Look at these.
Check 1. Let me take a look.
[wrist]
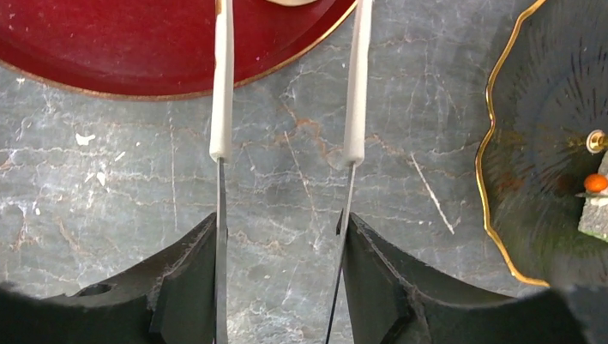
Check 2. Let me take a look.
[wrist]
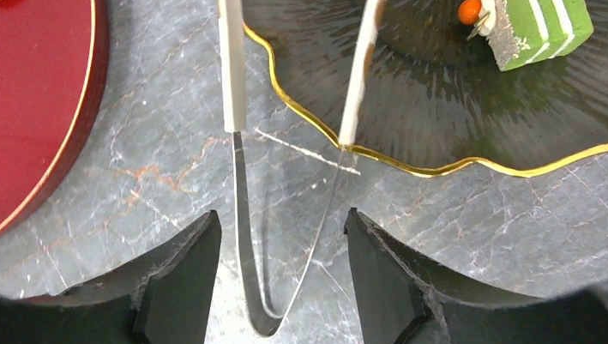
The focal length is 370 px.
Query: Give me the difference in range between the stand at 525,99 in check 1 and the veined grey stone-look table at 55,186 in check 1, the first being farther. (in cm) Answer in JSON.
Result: {"result_cm": 3.7}
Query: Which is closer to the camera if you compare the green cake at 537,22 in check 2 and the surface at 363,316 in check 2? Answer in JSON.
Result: {"result": "surface at 363,316 in check 2"}
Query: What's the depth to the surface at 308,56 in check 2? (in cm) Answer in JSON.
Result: {"result_cm": 19.8}
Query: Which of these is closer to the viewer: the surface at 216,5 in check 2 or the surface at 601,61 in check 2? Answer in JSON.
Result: {"result": "surface at 601,61 in check 2"}
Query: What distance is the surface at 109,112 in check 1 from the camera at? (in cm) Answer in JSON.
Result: {"result_cm": 21.6}
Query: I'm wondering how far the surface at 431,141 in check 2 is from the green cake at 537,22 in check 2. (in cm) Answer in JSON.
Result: {"result_cm": 7.5}
